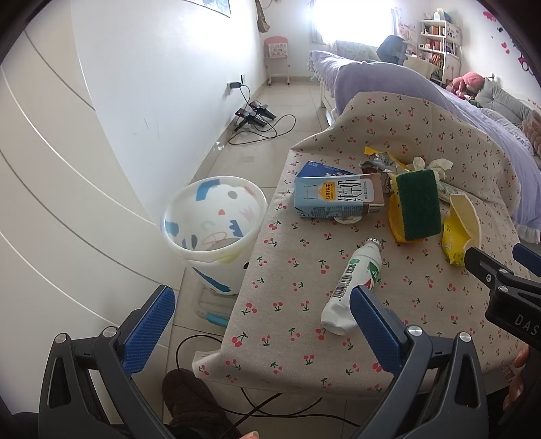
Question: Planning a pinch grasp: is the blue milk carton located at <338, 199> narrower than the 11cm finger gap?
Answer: yes

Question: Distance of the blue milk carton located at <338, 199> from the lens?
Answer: 26.6cm

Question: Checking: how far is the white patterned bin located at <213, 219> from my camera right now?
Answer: 49.7cm

